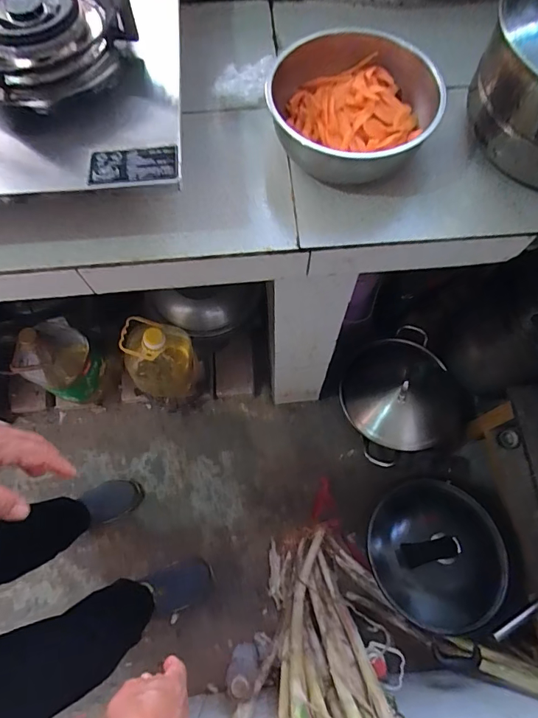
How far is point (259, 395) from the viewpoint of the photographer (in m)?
1.277

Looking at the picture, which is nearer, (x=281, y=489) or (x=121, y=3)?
(x=121, y=3)

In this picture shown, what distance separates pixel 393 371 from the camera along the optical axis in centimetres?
112.9

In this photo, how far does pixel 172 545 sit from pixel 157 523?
0.070m

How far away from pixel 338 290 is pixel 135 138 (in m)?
0.350

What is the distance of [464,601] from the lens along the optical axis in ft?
3.226

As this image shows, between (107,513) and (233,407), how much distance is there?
0.433m

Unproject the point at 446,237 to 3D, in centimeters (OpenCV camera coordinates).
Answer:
(22.9, -15.6, 56.3)

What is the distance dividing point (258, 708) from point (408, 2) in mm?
1355

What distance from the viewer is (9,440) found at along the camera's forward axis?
388 mm

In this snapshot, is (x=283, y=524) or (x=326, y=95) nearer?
(x=326, y=95)

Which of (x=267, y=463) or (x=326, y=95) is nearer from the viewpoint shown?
(x=326, y=95)

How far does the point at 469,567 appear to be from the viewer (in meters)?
1.013

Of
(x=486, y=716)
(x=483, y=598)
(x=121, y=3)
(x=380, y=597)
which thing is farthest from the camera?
(x=380, y=597)

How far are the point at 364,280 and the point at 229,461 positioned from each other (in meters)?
0.613

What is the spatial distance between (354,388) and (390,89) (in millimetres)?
772

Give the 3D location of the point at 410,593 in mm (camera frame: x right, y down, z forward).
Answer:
(331, 548, 1022)

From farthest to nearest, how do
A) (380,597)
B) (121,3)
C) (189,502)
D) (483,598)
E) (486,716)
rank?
(189,502) > (380,597) > (483,598) > (486,716) > (121,3)

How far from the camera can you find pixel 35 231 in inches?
20.91

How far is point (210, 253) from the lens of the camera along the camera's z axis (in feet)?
1.804

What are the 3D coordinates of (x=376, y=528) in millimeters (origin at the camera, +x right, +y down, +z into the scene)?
(264, 419, 1078)

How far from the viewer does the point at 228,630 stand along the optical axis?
1.072 m

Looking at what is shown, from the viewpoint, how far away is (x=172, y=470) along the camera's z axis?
1212 millimetres
